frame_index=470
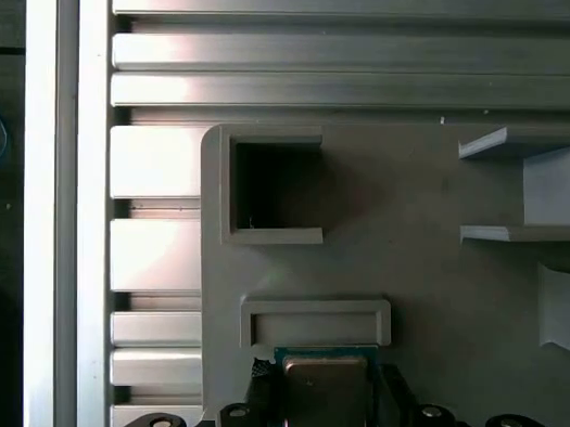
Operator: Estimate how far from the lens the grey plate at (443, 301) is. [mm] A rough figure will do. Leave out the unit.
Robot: 176
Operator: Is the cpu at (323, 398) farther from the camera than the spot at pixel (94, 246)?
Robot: No.
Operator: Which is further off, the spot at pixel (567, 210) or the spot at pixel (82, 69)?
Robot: spot at pixel (82, 69)
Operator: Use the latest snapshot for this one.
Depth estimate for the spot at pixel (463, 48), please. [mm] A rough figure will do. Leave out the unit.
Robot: 184
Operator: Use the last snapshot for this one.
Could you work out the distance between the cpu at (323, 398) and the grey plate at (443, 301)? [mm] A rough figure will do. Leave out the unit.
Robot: 66
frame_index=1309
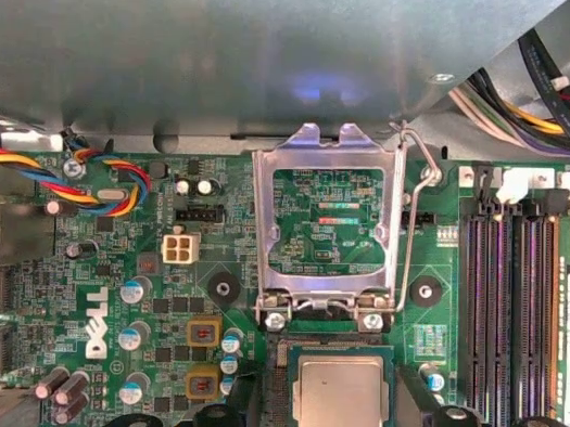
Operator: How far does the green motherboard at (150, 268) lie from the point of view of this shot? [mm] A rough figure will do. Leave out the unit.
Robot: 161
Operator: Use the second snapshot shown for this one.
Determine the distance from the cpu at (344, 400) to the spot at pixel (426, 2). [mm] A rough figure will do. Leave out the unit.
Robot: 133
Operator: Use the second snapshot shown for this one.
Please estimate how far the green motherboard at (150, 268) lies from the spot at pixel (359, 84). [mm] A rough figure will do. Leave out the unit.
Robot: 104
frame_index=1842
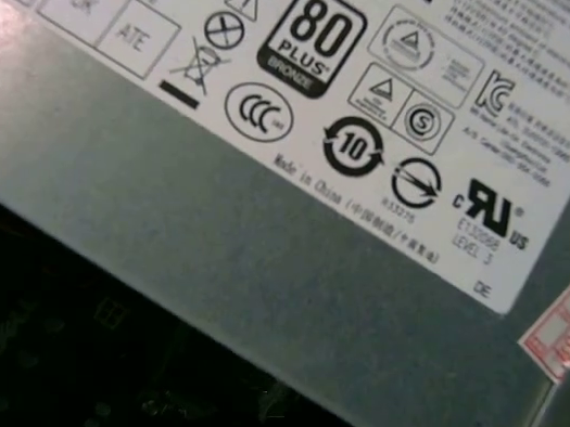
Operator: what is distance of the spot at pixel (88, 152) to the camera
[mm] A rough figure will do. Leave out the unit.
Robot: 47
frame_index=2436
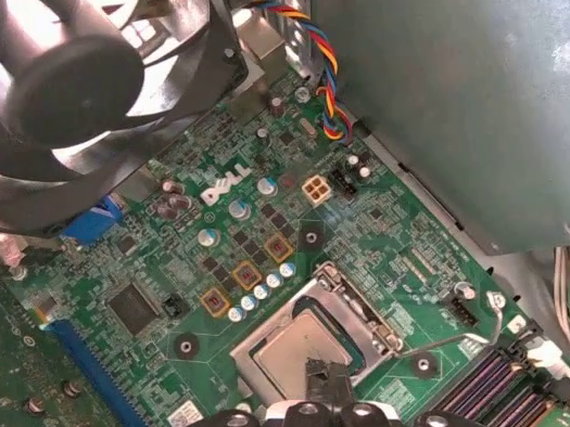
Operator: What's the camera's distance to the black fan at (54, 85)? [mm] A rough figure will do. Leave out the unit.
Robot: 101
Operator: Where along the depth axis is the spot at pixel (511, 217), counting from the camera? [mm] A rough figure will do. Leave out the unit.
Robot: 159
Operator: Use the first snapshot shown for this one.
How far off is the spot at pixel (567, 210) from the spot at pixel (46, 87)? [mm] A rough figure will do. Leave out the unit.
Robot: 213
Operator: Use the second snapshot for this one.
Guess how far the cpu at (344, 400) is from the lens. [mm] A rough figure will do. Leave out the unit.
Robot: 151
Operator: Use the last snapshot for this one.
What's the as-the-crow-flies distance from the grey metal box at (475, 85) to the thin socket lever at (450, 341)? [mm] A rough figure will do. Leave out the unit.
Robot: 119
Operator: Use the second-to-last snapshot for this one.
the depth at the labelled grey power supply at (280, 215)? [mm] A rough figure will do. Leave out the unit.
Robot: 47
